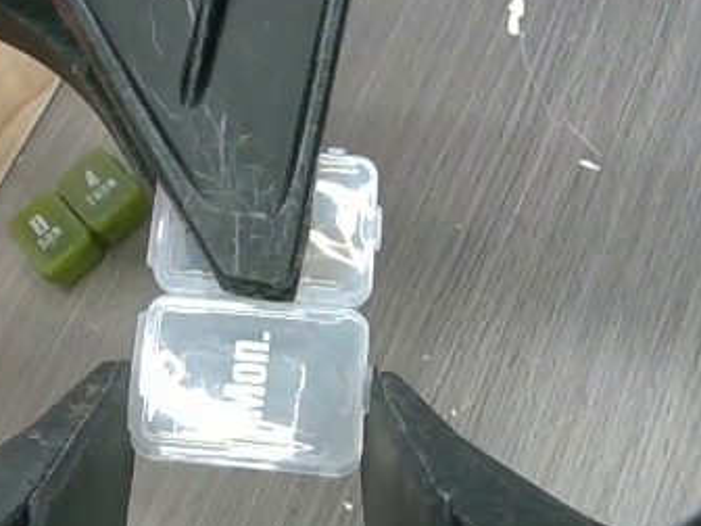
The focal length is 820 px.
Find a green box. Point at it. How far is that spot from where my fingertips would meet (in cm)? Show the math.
Where the fingertips would meet: at (240, 384), depth ≈ 14.9 cm
Green box: at (46, 230), depth ≈ 36.6 cm
Forward = object depth − fingertip depth = 36.6 − 14.9 = 21.7 cm
Right of the fingertips ≈ -9.0 cm
Down from the fingertips ≈ -4.4 cm
Total distance = √(forward² + right² + down²) = √(21.7² + (-9.0)² + (-4.4)²) = 23.9 cm
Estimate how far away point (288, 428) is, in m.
0.134
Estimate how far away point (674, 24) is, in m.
0.327
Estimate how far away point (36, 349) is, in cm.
36.8
